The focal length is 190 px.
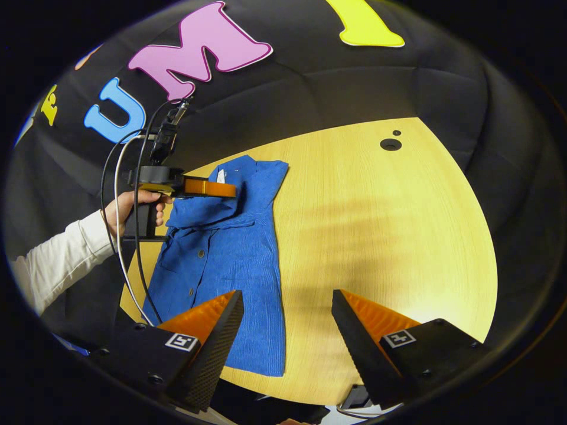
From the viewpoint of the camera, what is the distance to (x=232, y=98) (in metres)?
0.418

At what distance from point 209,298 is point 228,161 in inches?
19.94

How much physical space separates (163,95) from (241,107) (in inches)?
9.90

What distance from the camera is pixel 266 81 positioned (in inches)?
14.28

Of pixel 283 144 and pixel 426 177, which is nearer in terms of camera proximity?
pixel 426 177

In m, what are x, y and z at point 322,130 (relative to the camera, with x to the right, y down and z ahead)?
(0.123, -0.292, 0.532)

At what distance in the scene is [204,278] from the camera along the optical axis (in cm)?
37.5

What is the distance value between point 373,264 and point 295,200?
0.731 ft

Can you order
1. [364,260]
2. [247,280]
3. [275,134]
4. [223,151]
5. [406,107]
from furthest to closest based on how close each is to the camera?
[223,151] → [275,134] → [406,107] → [247,280] → [364,260]

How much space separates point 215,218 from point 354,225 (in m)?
0.329

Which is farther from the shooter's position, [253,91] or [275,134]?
[275,134]

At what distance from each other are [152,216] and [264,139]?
0.458 meters

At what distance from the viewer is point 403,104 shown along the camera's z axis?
0.370m

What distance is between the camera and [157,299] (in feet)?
1.327

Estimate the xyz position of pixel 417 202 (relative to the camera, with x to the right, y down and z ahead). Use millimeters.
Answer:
(237, -22, 276)

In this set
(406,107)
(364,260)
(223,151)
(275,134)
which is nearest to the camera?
(364,260)

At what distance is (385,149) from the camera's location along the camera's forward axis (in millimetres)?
379

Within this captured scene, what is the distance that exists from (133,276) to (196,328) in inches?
30.12

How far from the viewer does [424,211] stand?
26.0cm

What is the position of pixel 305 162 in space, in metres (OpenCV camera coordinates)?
(0.057, -0.148, 0.472)

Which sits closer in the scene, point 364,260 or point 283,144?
point 364,260

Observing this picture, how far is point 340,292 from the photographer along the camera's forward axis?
130mm

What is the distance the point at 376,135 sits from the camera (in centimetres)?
42.0
